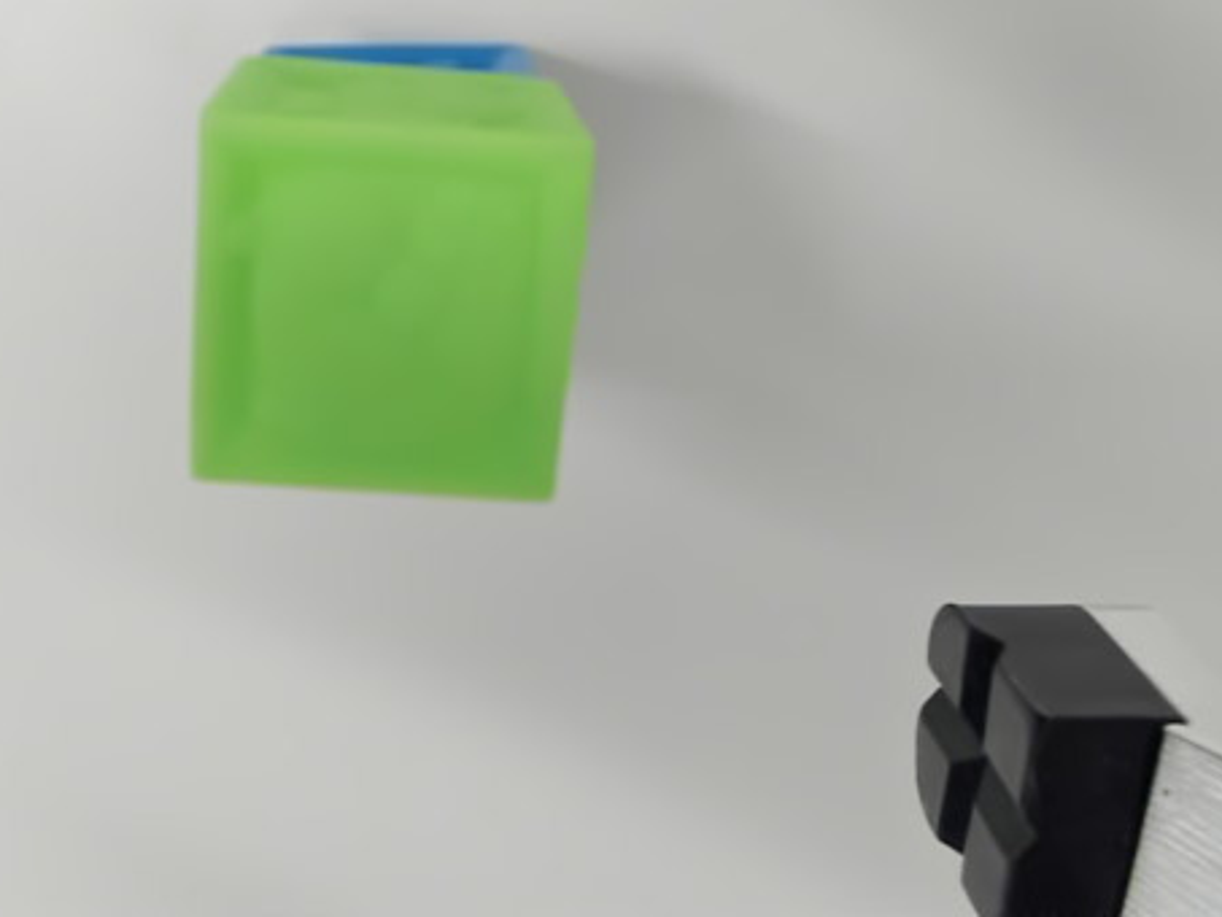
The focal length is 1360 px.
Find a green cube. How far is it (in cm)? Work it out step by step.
Pixel: (395, 214)
Edge pixels: (199, 264), (576, 290)
Size in pixels = √((576 - 199)² + (290 - 264)²) = 378 px
Physical size ≈ 5.3 cm
Depth = focal length · physical size / size in pixels = 1360 · 5.3 / 378 = 19.1 cm
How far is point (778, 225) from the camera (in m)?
0.295
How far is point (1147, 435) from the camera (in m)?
0.307
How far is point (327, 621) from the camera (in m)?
0.321
